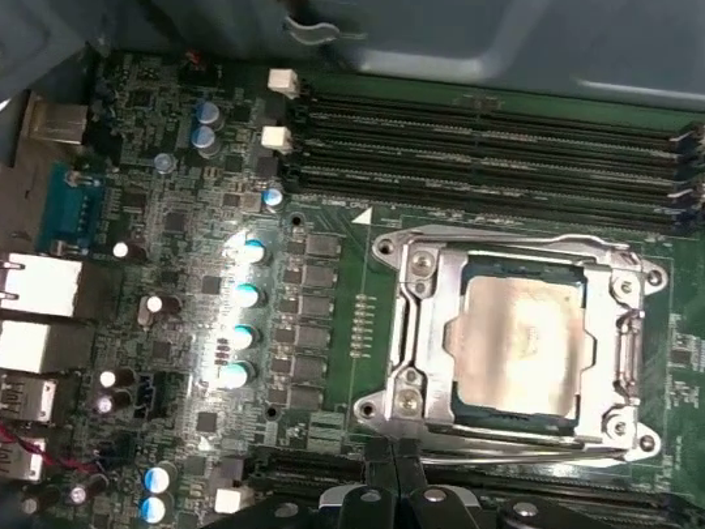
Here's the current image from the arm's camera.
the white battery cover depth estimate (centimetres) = Not in frame.
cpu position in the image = (517, 341)
